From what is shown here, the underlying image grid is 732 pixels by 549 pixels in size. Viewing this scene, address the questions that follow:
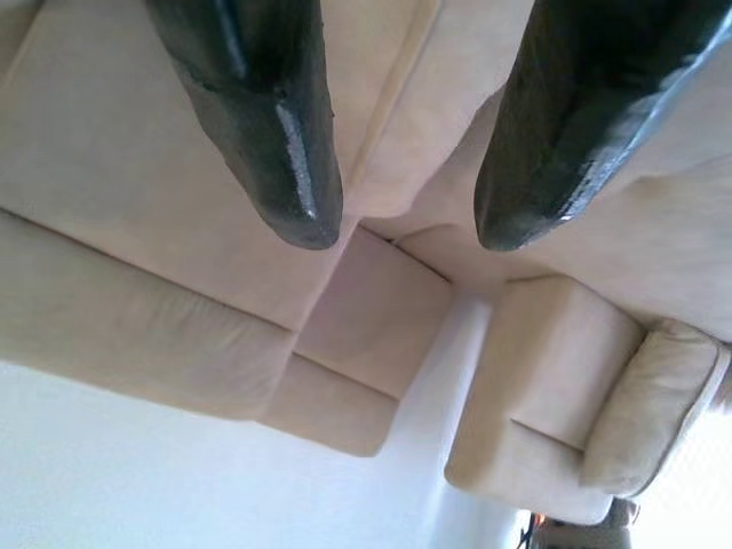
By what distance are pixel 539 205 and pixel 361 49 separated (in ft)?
1.575

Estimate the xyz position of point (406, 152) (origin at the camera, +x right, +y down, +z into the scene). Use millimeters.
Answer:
(53, -181, 630)

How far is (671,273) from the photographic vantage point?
3.176 feet

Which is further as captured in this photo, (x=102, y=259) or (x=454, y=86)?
(x=102, y=259)

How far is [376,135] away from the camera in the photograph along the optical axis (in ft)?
1.966

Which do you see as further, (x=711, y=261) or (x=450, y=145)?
(x=711, y=261)

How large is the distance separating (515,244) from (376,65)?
0.468 meters

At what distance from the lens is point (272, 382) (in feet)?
2.939

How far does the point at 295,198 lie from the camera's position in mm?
73

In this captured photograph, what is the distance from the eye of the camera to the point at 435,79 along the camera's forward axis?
0.508 metres

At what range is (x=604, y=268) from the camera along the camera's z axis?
1.026 m

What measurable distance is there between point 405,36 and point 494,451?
0.956m

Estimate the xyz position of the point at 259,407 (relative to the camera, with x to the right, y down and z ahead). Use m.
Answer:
(-0.213, 0.242, 0.894)

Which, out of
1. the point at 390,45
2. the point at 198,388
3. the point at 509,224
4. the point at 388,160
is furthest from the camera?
the point at 198,388

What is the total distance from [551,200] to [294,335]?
860 millimetres

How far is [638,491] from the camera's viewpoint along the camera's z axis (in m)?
1.205

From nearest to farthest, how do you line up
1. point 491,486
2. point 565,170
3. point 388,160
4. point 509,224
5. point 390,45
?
point 565,170 < point 509,224 < point 390,45 < point 388,160 < point 491,486

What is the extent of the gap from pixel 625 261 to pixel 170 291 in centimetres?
91.3

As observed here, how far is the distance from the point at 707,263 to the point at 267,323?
2.895 ft

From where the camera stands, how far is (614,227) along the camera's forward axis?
2.953 feet

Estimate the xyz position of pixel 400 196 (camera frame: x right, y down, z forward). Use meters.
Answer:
(0.054, -0.144, 0.747)

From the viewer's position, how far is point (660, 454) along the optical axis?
1.180 metres

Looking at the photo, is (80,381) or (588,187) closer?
(588,187)
